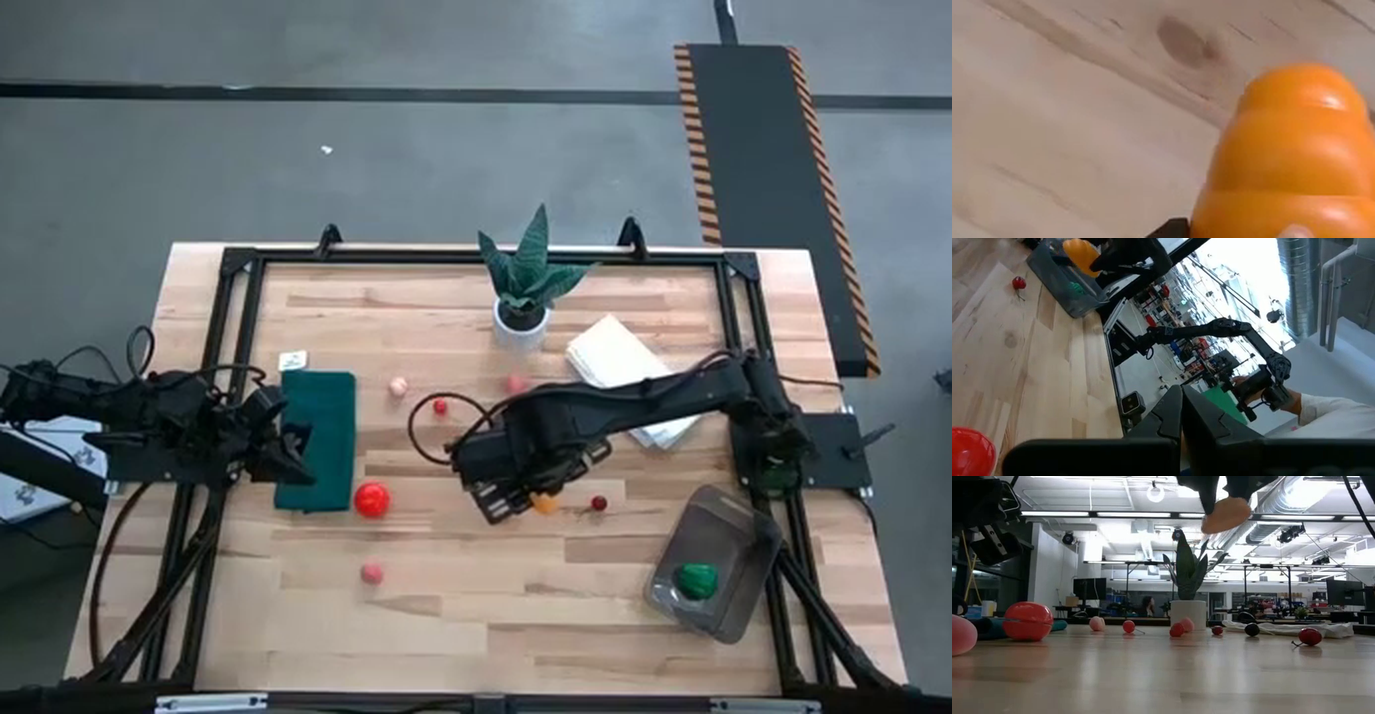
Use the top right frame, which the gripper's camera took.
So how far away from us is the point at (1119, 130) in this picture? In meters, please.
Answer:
about 0.278 meters
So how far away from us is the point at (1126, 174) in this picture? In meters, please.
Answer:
about 0.285 meters
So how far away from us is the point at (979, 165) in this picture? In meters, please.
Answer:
about 0.298 meters
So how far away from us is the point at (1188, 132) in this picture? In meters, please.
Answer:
about 0.272 meters
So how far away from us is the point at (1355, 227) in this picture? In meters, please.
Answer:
about 0.083 meters
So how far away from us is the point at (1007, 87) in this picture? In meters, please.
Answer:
about 0.281 meters
